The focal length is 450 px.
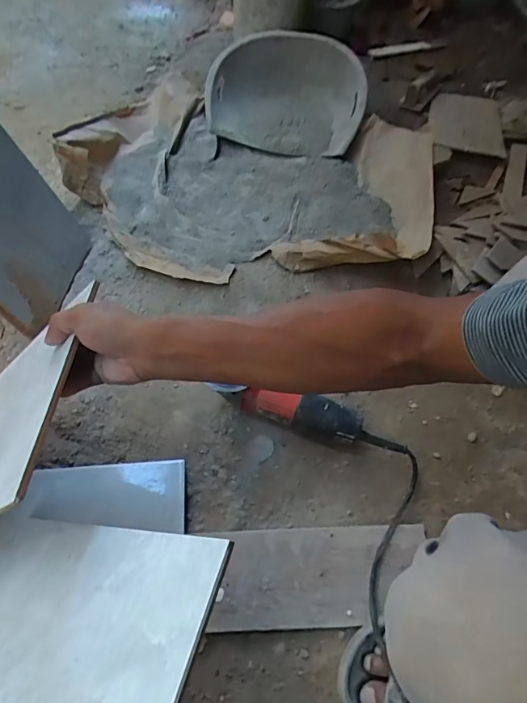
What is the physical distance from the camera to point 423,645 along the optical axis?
21.8 centimetres

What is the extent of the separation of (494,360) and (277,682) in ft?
1.553

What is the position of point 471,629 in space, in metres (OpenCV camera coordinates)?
(0.093, 0.124, 0.202)

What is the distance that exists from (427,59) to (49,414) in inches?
82.12

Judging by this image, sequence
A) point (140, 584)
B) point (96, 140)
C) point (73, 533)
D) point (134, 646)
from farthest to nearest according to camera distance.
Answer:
point (96, 140) → point (73, 533) → point (140, 584) → point (134, 646)

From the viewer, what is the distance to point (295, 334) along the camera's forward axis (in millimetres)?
380

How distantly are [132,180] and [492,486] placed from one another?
0.991 metres

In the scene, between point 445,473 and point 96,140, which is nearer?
point 445,473

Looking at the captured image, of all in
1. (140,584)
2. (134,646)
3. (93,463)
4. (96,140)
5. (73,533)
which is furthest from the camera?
(96,140)

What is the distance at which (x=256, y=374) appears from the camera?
1.295 ft

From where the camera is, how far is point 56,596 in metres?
0.379

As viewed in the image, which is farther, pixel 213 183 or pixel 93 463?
pixel 213 183

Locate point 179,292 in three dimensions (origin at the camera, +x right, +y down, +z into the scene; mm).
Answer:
(-165, -117, 894)

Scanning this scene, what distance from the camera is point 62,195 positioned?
47.00 inches

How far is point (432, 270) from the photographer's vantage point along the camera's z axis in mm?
985

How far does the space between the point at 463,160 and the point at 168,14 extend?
170.5 cm

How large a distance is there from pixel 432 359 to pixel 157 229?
767mm

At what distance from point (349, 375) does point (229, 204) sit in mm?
783

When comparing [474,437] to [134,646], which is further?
[474,437]

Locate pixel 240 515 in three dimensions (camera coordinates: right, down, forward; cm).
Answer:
(-3.3, 23.1, 64.1)

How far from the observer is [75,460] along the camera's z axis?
665 millimetres

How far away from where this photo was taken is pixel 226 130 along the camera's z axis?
122.9cm

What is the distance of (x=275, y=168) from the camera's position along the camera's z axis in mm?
1157
